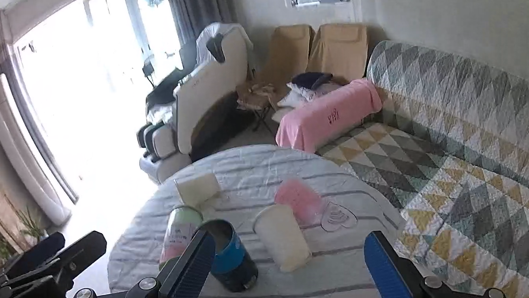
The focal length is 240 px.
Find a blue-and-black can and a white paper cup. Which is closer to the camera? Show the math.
Blue-and-black can: at (234, 267), depth ≈ 30.7 cm
White paper cup: at (276, 226), depth ≈ 35.9 cm
Compare the depths: 30.7 < 35.9
Closer to the camera: blue-and-black can
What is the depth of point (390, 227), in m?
0.513
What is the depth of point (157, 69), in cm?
201.1
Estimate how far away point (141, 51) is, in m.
2.182
